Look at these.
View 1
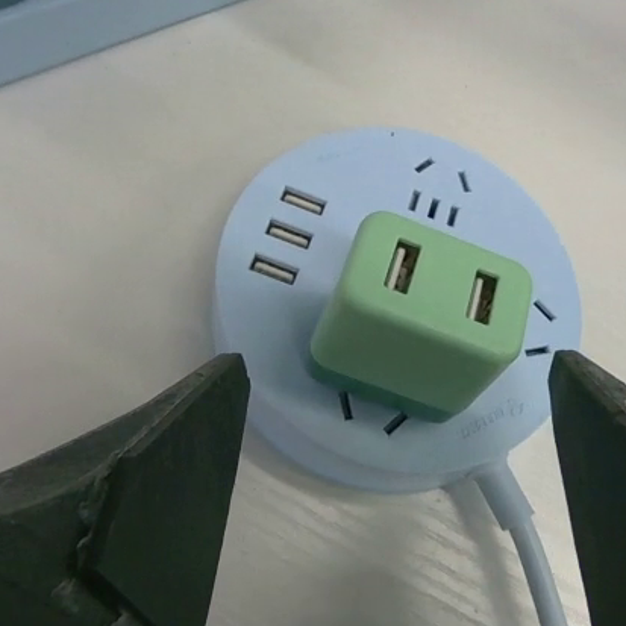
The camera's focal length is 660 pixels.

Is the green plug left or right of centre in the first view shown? Right
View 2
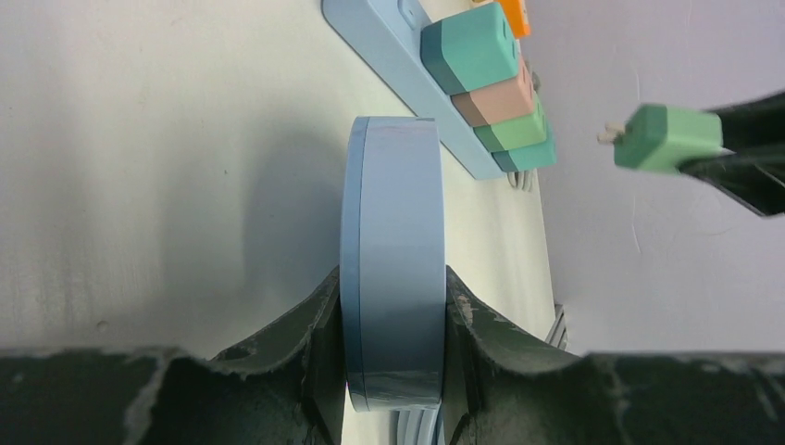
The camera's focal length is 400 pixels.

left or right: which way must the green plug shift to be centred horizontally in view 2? Left
